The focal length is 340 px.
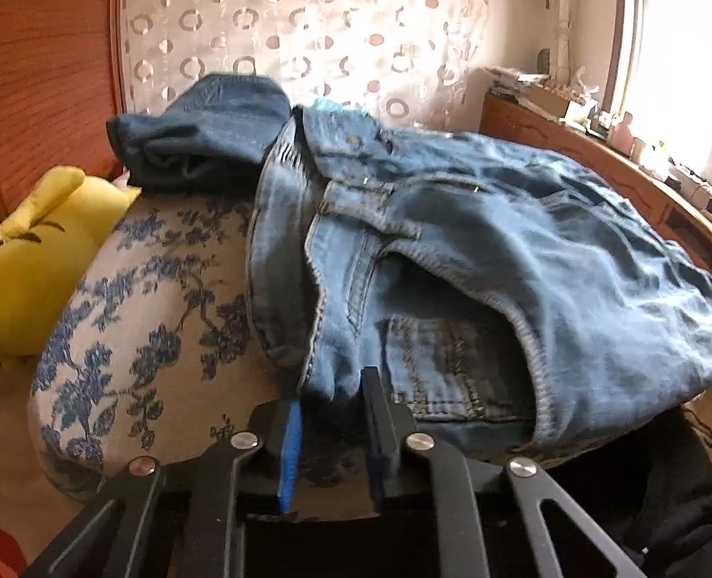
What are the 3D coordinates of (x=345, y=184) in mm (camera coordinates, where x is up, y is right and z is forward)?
(72, -7, 226)

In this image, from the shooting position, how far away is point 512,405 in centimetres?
11.9

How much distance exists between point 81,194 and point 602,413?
0.611 m

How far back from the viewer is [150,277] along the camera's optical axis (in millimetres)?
173

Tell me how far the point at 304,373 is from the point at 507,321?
10.4 centimetres

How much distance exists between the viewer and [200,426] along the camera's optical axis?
0.113m

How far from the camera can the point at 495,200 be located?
0.222 m

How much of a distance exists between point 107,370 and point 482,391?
165 millimetres

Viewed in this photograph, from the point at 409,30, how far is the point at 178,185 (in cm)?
197.7

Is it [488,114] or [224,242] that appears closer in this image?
[224,242]

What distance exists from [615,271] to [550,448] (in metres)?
0.175

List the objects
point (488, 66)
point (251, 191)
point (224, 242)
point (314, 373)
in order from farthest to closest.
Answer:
point (488, 66) > point (251, 191) > point (224, 242) > point (314, 373)

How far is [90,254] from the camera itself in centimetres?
35.4

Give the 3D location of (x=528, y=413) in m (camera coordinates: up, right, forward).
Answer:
(-0.048, 0.069, 0.116)

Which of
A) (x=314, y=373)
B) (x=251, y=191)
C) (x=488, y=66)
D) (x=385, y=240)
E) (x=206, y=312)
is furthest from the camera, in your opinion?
(x=488, y=66)

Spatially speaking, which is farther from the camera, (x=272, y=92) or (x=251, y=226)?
(x=272, y=92)

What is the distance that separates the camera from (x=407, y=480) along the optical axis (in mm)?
66

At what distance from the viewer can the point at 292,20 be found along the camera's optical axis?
1.394 m

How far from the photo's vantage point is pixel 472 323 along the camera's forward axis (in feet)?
0.514

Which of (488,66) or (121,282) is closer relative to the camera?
(121,282)

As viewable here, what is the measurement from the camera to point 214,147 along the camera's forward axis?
20.8 cm

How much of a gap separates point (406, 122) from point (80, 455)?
2.161 meters

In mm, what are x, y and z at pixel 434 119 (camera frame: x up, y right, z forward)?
(1065, 509, 1906)
